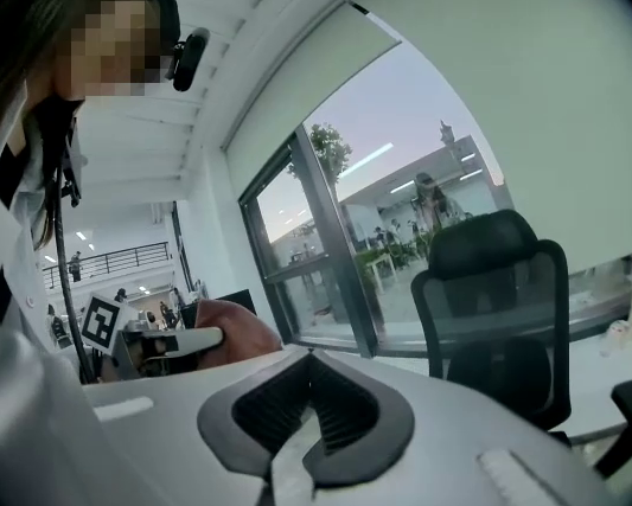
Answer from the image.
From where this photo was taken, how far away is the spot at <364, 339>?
The camera's distance to the spot at <364, 339> comes out to 99 cm.
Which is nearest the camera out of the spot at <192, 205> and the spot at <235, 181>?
Between the spot at <192, 205> and the spot at <235, 181>, the one closer to the camera is the spot at <235, 181>.
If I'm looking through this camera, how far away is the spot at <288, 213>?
The z-distance from the camera to the spot at <288, 213> is 137 cm.
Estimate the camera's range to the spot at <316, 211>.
Looking through the camera, the spot at <316, 211> is about 111 cm away.
